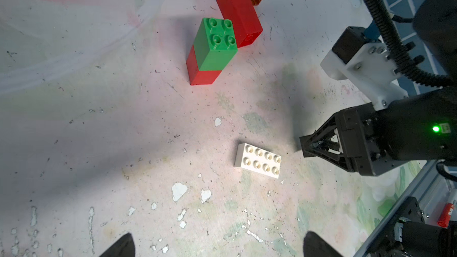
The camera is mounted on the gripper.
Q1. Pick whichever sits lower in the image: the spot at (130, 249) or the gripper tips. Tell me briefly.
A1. In the image, the spot at (130, 249) appears lower than the gripper tips.

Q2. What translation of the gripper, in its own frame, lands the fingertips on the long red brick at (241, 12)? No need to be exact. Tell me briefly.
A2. About 0.03 metres right, 0.12 metres up and 0.22 metres forward.

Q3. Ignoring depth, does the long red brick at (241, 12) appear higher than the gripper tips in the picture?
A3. Yes.

